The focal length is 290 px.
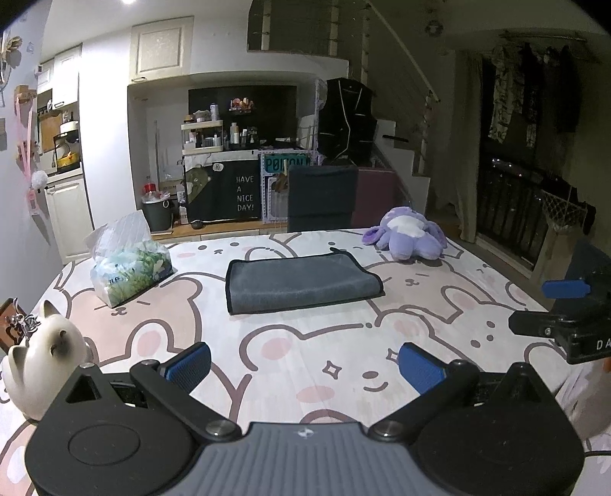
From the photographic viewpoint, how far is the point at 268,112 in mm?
2213

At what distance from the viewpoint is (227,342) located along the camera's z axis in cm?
43.2

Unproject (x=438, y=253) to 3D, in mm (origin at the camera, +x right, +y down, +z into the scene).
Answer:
(334, -62, 658)

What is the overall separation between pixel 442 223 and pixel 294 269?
2715mm

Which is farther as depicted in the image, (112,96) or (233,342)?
(112,96)

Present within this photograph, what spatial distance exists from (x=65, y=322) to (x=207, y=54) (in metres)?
2.043

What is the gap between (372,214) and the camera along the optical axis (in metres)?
2.224

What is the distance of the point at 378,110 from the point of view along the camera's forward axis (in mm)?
2041

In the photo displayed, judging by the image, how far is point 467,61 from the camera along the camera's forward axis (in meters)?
2.061

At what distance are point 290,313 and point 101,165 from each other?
2137 mm

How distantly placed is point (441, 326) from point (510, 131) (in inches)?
96.60

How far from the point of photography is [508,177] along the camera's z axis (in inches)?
91.06

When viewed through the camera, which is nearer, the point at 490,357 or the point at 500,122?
the point at 490,357

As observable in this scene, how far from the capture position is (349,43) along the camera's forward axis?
168.0 cm

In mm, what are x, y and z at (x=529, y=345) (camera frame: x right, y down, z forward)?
(439, 131, 418)

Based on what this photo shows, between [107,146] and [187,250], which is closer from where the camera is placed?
[187,250]

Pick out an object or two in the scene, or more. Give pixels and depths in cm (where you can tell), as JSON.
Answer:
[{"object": "dark chair", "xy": [323, 198], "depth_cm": 143.4}, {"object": "grey towel", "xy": [302, 284], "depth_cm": 56.4}, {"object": "table", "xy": [439, 301], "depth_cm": 54.9}, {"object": "white cat figurine", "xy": [46, 355]}, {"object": "purple plush toy", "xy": [407, 233], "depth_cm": 69.8}, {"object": "tissue pack", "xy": [128, 267], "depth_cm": 49.4}]

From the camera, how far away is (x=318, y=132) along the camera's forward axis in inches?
78.05
